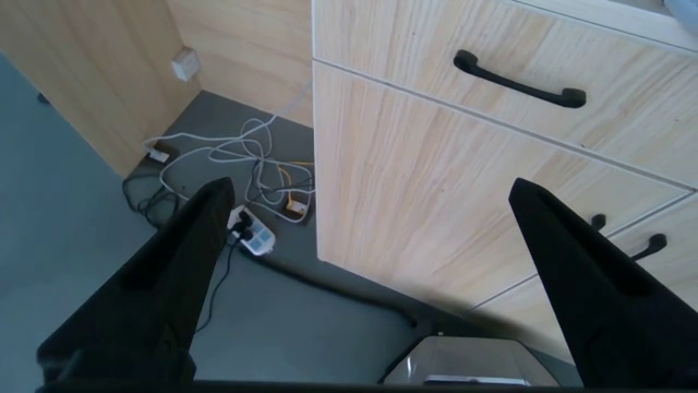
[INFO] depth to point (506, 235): 59.8 cm
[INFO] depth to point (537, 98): 37.3 cm
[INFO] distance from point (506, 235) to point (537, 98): 28.5 cm
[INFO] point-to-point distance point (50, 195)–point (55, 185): 3.8 cm
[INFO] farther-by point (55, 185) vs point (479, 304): 22.9 cm
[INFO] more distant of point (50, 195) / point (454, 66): Point (50, 195)
